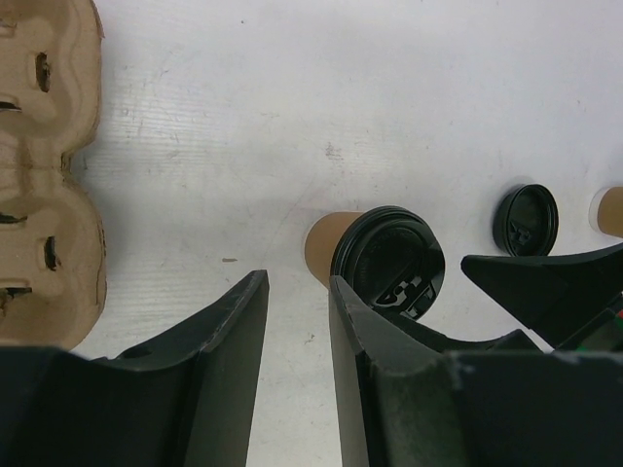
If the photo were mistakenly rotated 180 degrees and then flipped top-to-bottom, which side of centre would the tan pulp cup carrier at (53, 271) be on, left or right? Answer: Right.
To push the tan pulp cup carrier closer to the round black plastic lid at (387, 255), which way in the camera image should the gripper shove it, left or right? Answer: Right.
